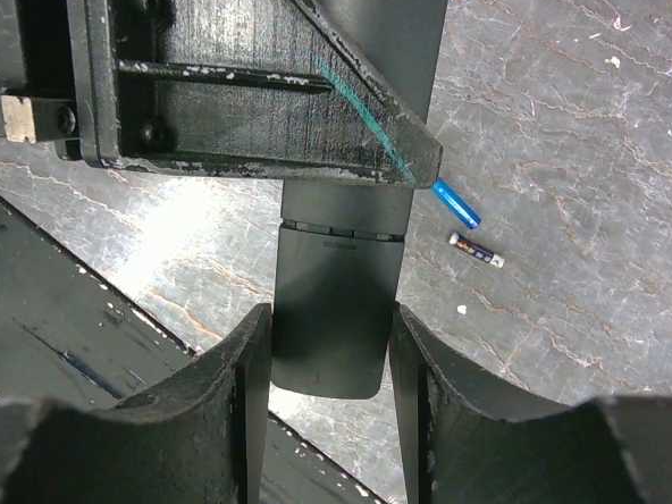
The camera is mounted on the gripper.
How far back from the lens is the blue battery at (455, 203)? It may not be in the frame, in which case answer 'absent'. 30.6cm
